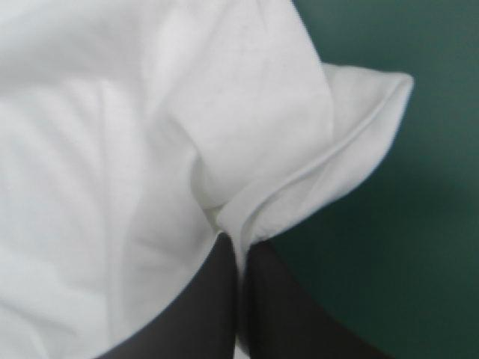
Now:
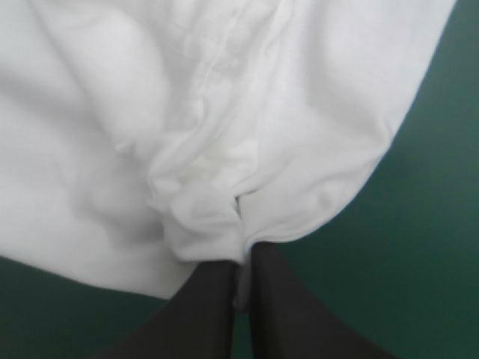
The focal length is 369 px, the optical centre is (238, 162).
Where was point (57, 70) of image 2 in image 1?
[16, 293]
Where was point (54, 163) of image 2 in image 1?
[24, 343]
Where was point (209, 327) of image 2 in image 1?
on the gripper
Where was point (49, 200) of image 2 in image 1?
out of view
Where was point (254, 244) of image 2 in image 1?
on the gripper
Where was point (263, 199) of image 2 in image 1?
out of view
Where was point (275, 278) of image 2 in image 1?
on the gripper
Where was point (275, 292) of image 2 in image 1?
on the gripper
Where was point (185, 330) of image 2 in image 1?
on the gripper
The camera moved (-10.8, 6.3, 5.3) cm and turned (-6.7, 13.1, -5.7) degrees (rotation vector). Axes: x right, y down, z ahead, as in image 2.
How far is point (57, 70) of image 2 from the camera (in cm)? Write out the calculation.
In image 1: (16, 293)
Lens distortion: small
Without the rotation = (16, 293) rotated by (6.7, -13.1, 5.7) degrees = (-121, 236)
Parallax in x = -121 - 57 = -178 px
Pixels from centre = -121 - 238 = -359 px
Depth = (focal length * move right - pixels from centre * move ahead) / parallax = (369 * (-10.8) - (-359) * 5.3) / (-178) = (-3985.2 - (-1902.7)) / (-178) = -2082.5 / (-178) = 11.7 cm
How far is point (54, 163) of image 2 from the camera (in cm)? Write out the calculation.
In image 1: (24, 343)
Lens distortion: small
Without the rotation = (24, 343) rotated by (6.7, -13.1, 5.7) degrees = (-111, 291)
Parallax in x = -111 - 54 = -165 px
Pixels from centre = -111 - 238 = -349 px
Depth = (focal length * move right - pixels from centre * move ahead) / parallax = (369 * (-10.8) - (-349) * 5.3) / (-165) = (-3985.2 - (-1849.7)) / (-165) = -2135.5 / (-165) = 12.9 cm
